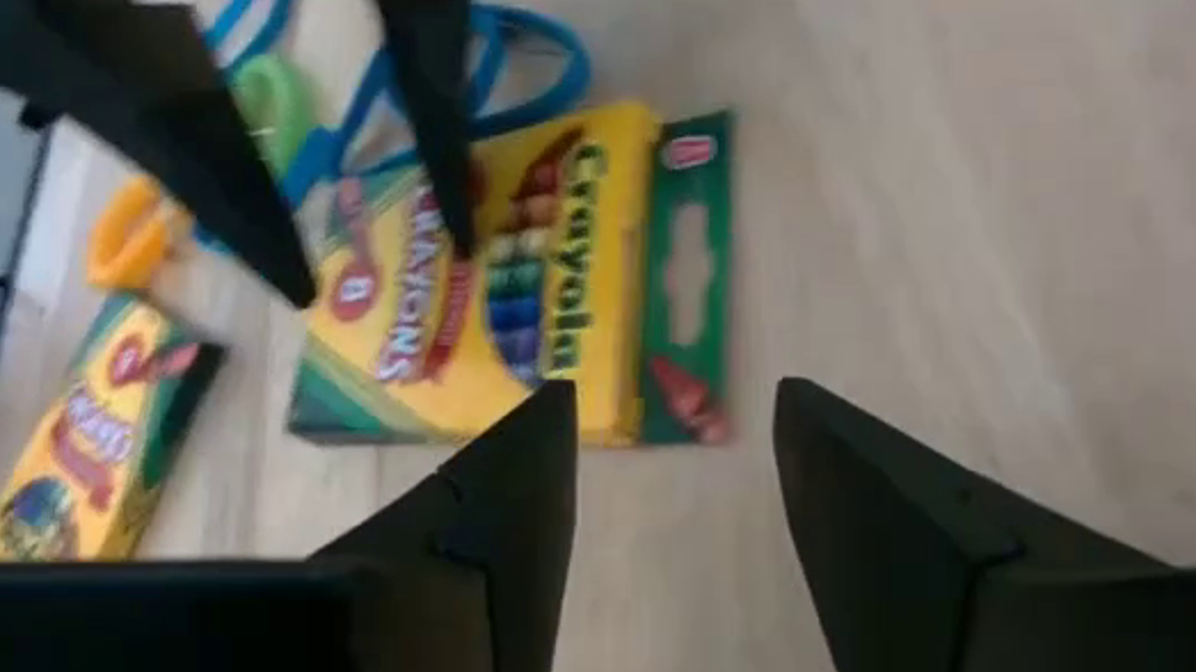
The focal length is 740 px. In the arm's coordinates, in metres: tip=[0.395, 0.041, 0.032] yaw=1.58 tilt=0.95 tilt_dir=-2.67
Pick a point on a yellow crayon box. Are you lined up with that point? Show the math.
Yellow crayon box: pixel (78, 499)
Going straight down, the gripper lands at: (754, 450)
Error right in the image ≈ -0.212 m
Error up in the image ≈ 0.008 m, ignoring height (the point only appears below the landing spot because of the viewpoint)
Image right, in the arm's axes = (cos(yaw), sin(yaw)) = (cos(1.58), sin(1.58)) = (-0.009, 1.000)
Image up, in the arm's axes = (-sin(yaw), cos(yaw)) = (-1.000, -0.009)
Move = error right × image right + error up × image up = -0.212 × (-0.009, 1.000) + 0.008 × (-1.000, -0.009) = (-0.006, -0.212) m
New position = tip + move = (0.395, 0.041) + (-0.006, -0.212) = (0.389, -0.171) m
Length of the move = √((-0.006)² + (-0.212)²) = 0.212 m
Lined up (within 0.02 m)? 0.212 ≥ 0.02, so no
